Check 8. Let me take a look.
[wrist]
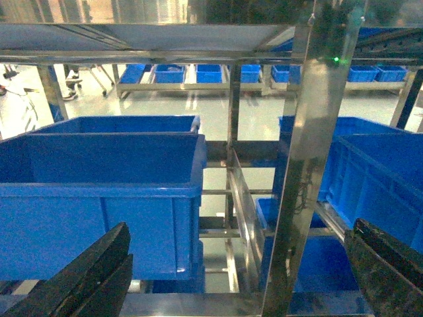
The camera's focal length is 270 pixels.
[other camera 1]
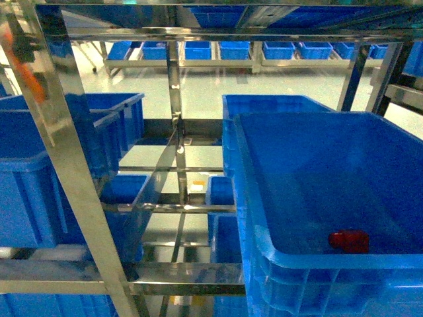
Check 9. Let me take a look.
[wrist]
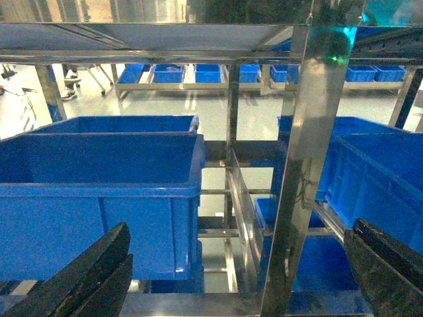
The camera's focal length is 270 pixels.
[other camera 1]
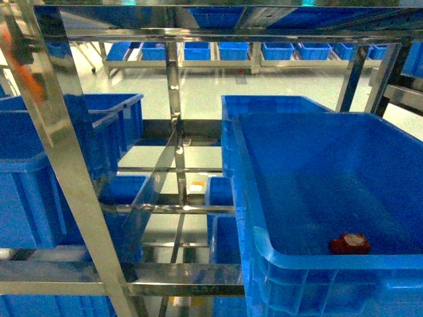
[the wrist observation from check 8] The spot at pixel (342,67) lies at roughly 20.7 cm from the camera.
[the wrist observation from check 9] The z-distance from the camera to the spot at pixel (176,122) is 99.7 cm.
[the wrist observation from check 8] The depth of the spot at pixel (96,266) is 7.5 cm.
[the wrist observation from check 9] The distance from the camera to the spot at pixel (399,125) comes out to 103.8 cm.
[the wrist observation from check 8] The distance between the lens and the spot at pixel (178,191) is 36.0 cm.
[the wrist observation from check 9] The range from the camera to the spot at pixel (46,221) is 39.3 cm.
